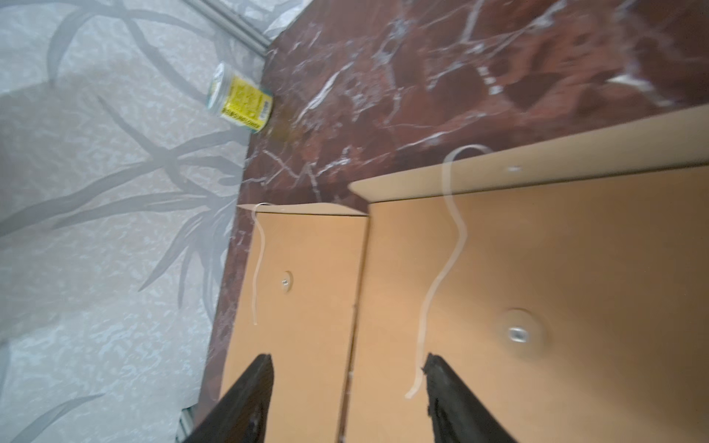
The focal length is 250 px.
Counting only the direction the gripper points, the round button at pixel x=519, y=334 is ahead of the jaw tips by 0.04 meters.
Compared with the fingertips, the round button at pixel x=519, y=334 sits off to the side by 0.10 meters right.
